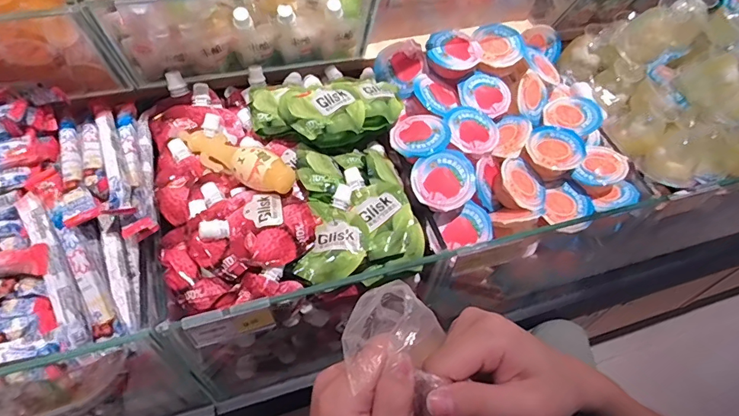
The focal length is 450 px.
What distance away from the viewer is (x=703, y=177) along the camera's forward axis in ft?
2.108

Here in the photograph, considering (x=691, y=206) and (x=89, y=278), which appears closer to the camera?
(x=89, y=278)

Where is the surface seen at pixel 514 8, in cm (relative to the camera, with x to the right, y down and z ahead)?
(23.8, -32.7, 73.0)

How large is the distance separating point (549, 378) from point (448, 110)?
1.324ft

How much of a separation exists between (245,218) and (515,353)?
32.0cm

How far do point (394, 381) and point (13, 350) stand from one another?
15.09 inches

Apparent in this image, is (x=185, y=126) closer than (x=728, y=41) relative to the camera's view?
Yes

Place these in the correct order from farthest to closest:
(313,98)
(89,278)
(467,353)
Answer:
1. (313,98)
2. (89,278)
3. (467,353)

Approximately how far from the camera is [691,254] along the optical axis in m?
0.876

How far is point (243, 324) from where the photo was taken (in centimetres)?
46.2

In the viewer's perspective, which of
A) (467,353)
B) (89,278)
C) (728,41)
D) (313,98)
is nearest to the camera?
(467,353)

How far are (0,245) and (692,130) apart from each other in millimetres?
826

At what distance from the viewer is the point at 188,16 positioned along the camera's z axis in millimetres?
481

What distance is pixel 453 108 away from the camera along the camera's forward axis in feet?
1.957

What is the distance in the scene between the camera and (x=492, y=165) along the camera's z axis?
58.5cm

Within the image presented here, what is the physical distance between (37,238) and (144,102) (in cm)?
21.2

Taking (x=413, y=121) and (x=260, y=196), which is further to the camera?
(x=413, y=121)

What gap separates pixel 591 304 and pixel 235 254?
2.230 ft

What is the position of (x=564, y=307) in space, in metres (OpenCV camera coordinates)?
(0.351, 0.178, 0.805)

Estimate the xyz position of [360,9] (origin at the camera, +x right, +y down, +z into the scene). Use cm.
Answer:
(-1.2, -24.0, 54.3)

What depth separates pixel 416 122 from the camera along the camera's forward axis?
22.52 inches

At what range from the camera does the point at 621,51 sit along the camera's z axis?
68.5 cm

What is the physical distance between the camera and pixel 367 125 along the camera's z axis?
56.9cm
